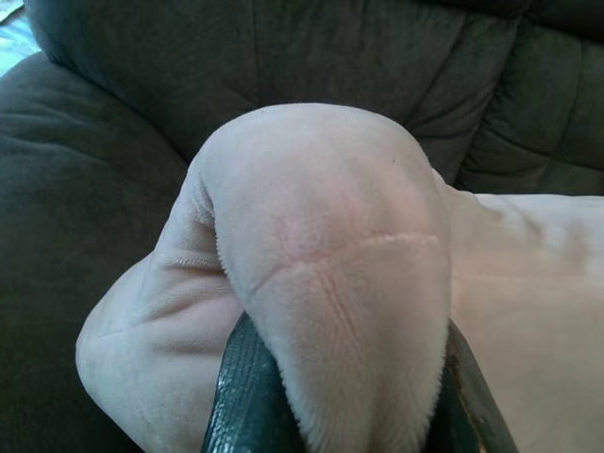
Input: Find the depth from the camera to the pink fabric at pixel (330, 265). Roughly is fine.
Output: About 2 inches
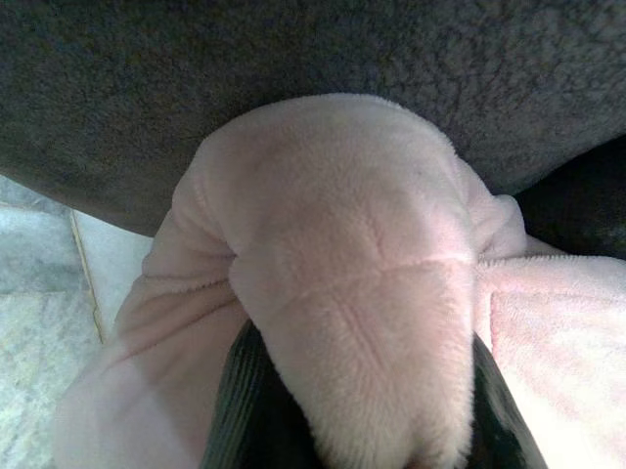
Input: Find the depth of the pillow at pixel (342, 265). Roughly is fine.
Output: About 2 inches
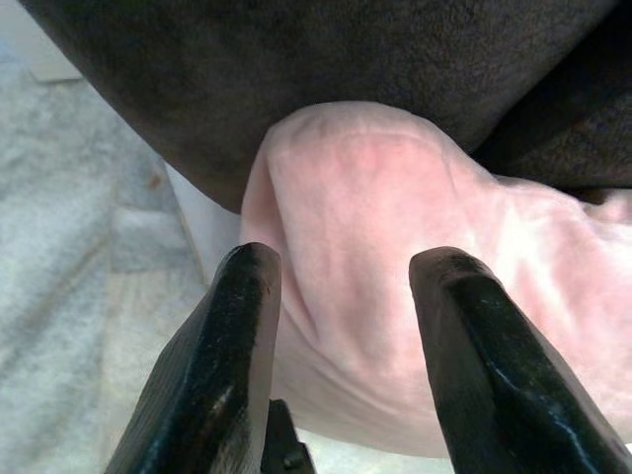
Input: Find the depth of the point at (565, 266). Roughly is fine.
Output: About 7 inches
